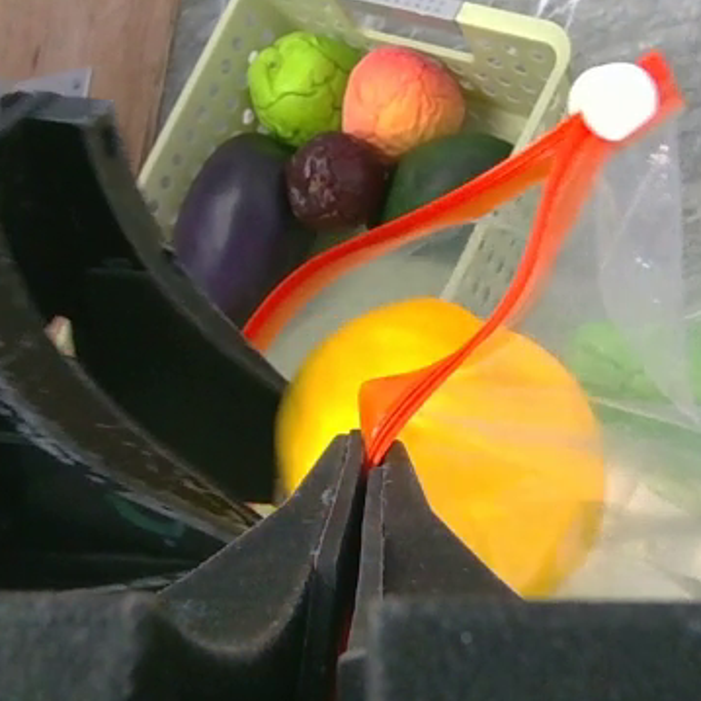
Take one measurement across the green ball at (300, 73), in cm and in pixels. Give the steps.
Physical size ~ 5.9 cm
Opposite edges: (281, 139), (312, 34)
Size in pixels = sqrt((312 - 281)**2 + (139 - 34)**2) = 109 px
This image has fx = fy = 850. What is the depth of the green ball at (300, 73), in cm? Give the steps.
Distance = focal length * physical size / size in pixels = 850 * 5.9 / 109 = 46.0 cm
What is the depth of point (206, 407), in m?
0.21
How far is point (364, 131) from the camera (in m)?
0.44
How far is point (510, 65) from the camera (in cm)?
41.0
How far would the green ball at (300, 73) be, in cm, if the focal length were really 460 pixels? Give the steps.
Distance = focal length * physical size / size in pixels = 460 * 5.9 / 109 = 24.9 cm
